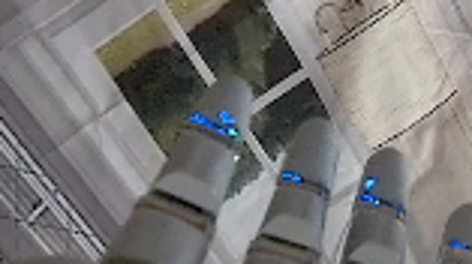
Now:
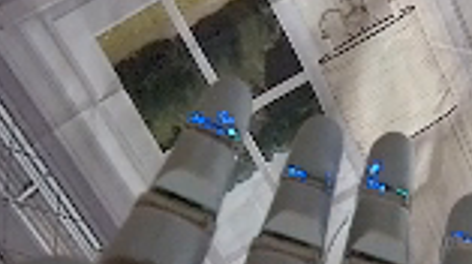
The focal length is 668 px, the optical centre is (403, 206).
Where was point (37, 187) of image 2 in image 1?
[47, 205]
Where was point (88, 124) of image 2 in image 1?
[92, 137]
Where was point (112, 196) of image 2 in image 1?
[119, 206]
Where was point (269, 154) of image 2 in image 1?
[273, 152]
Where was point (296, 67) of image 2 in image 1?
[294, 65]
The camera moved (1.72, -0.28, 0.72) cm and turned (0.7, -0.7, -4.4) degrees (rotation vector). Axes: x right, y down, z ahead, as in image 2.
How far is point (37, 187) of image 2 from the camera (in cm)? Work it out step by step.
Same point in image 1: (47, 205)
Lens distortion: small
Without the rotation = (47, 205) rotated by (-0.7, 0.7, 4.4) degrees = (58, 186)
Parallax in x = 58 - 37 = 21 px
Pixels from centre = 58 - 403 = -345 px
Depth = (focal length * move right - pixels from centre * move ahead) / parallax = (668 * 1.72 - (-345) * 0.72) / 21 = (1148.96 - (-248.4)) / 21 = 1397.36 / 21 = 66.5 cm
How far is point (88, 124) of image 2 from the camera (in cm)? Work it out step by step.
Same point in image 1: (92, 137)
Lens distortion: small, but non-square pixels can throw off triangulation
Depth by eye ≈ 66.9 cm
